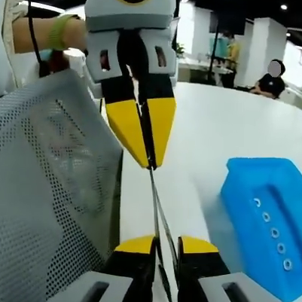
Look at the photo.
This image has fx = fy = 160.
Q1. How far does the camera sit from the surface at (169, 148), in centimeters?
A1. approximately 26.8 cm

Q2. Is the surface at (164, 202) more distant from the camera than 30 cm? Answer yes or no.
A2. no

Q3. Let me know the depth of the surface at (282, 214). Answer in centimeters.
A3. approximately 15.1 cm

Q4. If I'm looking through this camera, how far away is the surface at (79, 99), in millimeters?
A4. approximately 195 mm

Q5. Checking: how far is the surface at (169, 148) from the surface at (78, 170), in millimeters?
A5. approximately 152 mm

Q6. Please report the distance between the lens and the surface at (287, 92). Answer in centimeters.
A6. approximately 196.9 cm

